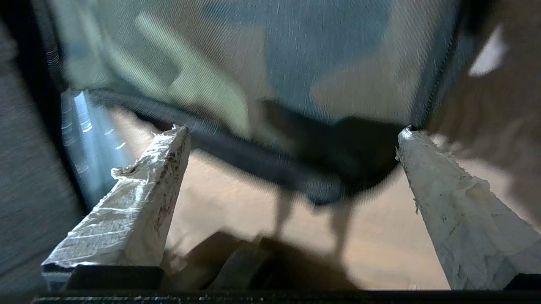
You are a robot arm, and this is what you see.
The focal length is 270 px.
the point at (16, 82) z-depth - 505 mm.
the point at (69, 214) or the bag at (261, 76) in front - The bag at (261, 76).
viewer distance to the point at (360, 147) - 161 mm.
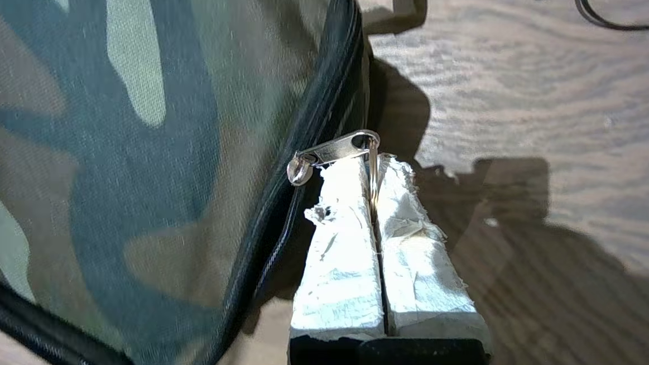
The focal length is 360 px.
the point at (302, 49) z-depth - 130 mm.
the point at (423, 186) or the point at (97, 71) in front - The point at (97, 71).
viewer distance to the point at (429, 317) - 71 mm.
